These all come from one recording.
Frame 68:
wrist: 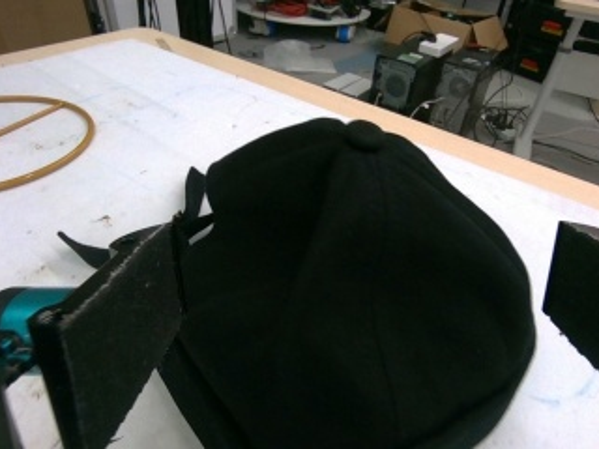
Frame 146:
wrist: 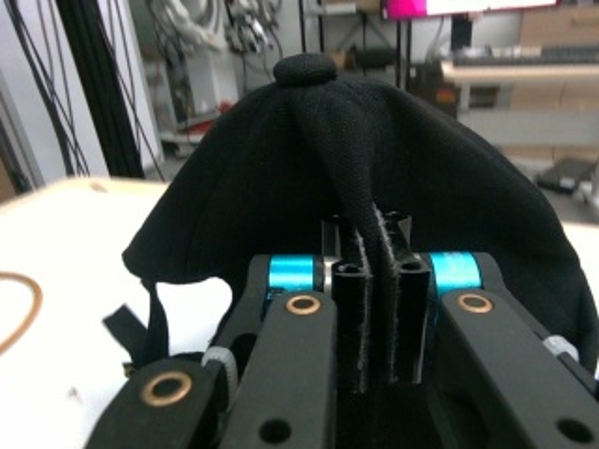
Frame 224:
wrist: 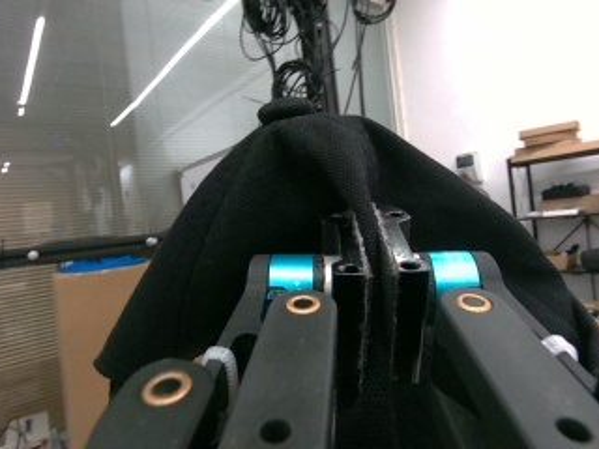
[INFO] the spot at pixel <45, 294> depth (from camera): 2111 mm.
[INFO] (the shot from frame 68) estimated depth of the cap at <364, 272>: 145 mm.
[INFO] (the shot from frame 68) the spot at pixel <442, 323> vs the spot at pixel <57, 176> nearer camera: The spot at pixel <442, 323>.
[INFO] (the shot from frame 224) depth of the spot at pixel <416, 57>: 3803 mm.
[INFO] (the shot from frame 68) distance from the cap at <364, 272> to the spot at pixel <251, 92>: 350 mm.
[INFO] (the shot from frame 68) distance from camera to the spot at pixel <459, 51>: 1636 mm.
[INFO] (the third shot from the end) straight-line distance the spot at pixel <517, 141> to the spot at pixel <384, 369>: 1796 mm.
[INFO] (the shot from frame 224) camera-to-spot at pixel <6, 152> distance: 2047 mm.
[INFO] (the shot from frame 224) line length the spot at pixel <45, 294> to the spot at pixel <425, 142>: 3161 mm.
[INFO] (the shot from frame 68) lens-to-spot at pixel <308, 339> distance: 139 mm.
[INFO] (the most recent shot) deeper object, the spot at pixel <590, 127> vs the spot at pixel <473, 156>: The spot at pixel <473, 156>.
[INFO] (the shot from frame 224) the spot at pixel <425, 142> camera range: 3748 mm.
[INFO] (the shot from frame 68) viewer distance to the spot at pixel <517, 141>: 1657 mm.
